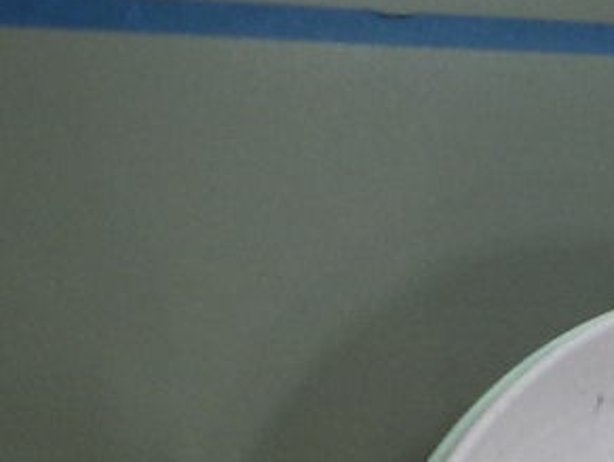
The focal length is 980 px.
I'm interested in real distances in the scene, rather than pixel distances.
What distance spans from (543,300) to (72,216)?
12.4 centimetres

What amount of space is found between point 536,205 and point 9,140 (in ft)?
0.456

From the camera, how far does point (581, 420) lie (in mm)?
232

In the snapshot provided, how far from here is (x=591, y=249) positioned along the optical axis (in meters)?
0.269

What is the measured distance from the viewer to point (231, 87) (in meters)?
0.258

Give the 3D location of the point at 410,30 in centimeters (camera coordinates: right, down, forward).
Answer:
(2.9, -5.6, 27.6)

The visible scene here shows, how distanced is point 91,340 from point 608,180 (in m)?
0.150

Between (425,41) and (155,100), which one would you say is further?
(425,41)

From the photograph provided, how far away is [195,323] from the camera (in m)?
0.238

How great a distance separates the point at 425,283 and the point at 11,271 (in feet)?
0.335

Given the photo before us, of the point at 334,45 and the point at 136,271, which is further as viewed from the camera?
the point at 334,45

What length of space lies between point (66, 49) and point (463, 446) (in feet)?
0.446

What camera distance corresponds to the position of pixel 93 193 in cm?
24.0

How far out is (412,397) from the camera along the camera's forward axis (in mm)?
245

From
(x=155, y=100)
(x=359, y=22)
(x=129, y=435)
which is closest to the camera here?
(x=129, y=435)

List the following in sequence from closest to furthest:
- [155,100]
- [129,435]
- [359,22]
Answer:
[129,435] < [155,100] < [359,22]

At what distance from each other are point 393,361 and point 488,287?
0.034 meters

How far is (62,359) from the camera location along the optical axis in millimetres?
226

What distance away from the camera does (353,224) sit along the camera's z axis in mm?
256

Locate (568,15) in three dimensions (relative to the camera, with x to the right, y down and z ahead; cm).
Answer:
(7.8, -6.4, 29.1)

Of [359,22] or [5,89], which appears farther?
[359,22]

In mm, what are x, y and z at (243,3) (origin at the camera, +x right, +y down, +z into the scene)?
(-17, -61, 265)

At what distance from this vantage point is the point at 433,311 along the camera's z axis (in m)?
0.253
